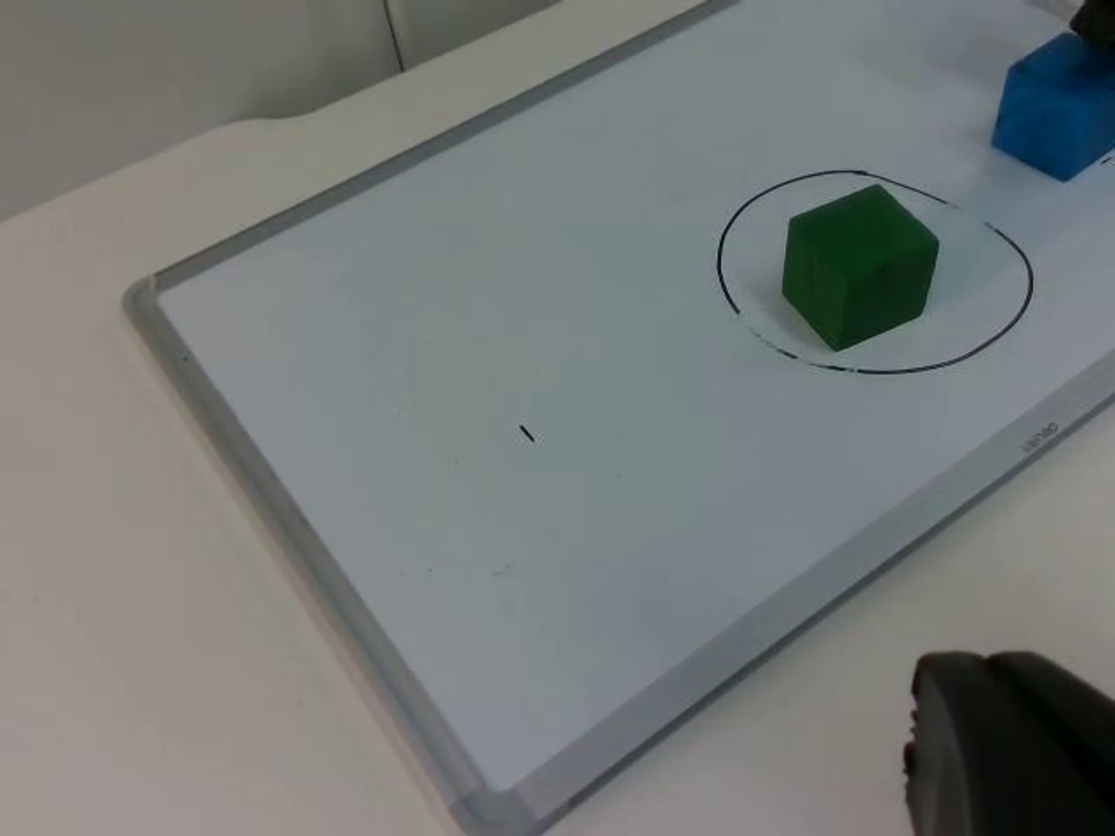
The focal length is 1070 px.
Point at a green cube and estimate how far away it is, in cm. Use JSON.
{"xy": [858, 267], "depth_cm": 48.2}
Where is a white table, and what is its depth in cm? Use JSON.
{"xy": [103, 575], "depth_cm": 48.3}
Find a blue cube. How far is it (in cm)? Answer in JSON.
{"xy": [1056, 112], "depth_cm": 55.6}
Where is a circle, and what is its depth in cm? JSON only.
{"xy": [753, 323], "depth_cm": 53.6}
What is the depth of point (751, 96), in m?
0.662
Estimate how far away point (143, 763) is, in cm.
42.1
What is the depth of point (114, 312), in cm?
60.1
